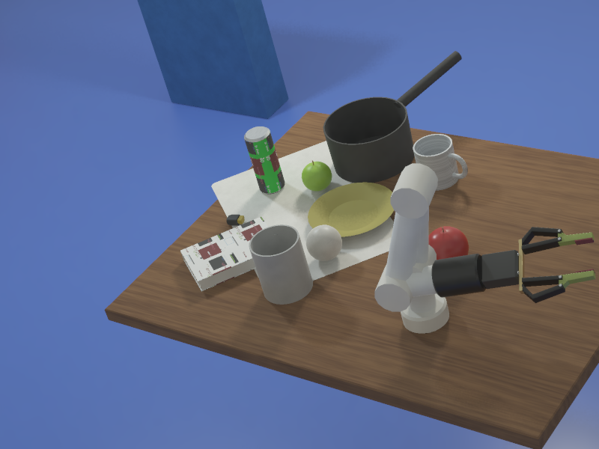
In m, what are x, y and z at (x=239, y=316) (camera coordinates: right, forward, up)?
(-0.107, 2.478, -0.165)

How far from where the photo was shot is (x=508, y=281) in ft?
7.18

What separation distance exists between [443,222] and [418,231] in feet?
1.20

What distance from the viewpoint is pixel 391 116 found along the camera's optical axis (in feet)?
9.18

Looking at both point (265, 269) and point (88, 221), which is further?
point (88, 221)

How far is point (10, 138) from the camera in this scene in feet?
15.02

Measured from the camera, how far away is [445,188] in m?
2.65

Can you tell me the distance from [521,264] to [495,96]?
196.1cm

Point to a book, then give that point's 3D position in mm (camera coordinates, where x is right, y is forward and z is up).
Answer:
[222, 255], at (-145, 2596, -59)

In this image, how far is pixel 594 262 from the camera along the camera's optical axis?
2.37 meters

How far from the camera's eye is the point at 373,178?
106.79 inches

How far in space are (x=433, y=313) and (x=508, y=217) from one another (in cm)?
31.9

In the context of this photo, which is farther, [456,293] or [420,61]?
[420,61]

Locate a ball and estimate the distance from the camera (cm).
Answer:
(323, 242), 250.5 cm

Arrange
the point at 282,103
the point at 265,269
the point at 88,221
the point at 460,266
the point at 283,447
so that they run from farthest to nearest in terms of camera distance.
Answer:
the point at 282,103 → the point at 88,221 → the point at 283,447 → the point at 265,269 → the point at 460,266

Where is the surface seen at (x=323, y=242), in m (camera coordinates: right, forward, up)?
(0.043, 2.505, -0.032)

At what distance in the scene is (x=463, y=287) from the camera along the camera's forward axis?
7.250ft

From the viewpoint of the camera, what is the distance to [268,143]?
2.71 metres

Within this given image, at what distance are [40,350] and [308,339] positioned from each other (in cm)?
141.5
